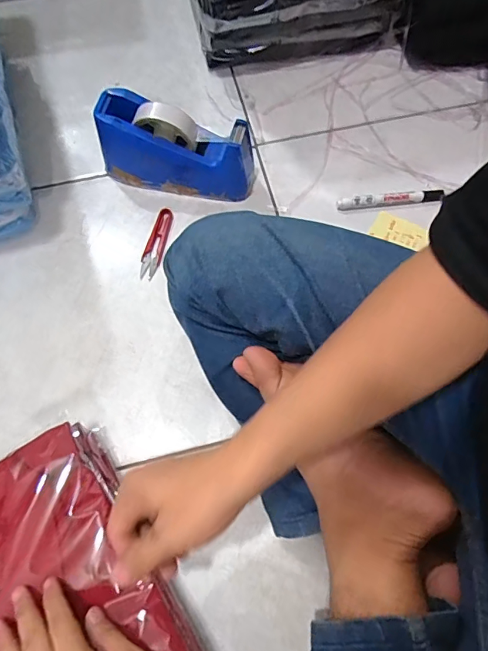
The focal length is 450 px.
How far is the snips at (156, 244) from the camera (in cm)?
59.7
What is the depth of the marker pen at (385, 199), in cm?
61.8
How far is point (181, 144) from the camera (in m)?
0.553
